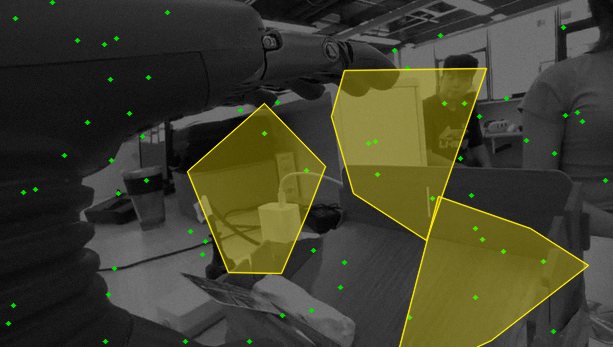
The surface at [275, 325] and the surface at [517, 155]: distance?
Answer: 99.2 inches
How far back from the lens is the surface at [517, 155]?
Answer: 86.6 inches
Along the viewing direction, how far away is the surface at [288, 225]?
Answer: 14.8 inches
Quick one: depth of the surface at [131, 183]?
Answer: 28.1 inches
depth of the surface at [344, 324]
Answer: 8.0 inches
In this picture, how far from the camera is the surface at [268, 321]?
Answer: 7.6 inches
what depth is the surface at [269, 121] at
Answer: 34.7 inches
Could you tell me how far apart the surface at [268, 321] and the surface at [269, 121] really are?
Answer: 28.9 inches
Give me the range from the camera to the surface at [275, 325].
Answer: 7.4 inches
